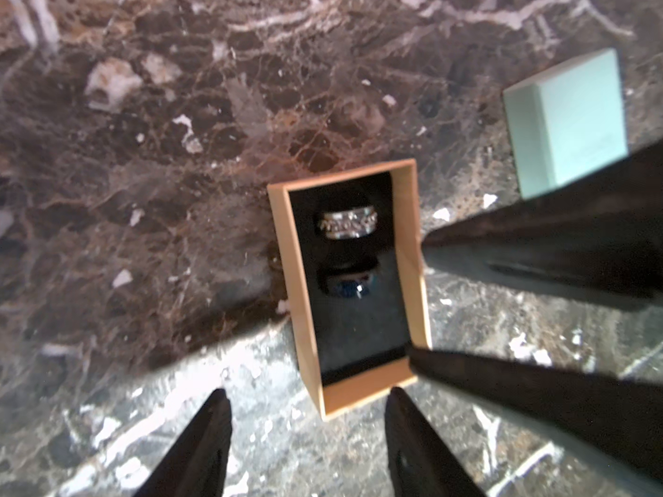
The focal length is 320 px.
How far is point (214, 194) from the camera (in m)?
0.112
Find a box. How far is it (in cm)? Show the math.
Pixel: (563, 108)
Edges: (509, 134), (623, 113)
Span in pixels = √((623 - 509)² + (134 - 113)²) = 116 px
Actual span ≈ 5.4 cm
Depth = focal length · actual span / span in pixels = 320 · 5.4 / 116 = 14.9 cm
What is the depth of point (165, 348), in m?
0.113
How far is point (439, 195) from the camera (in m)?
0.142
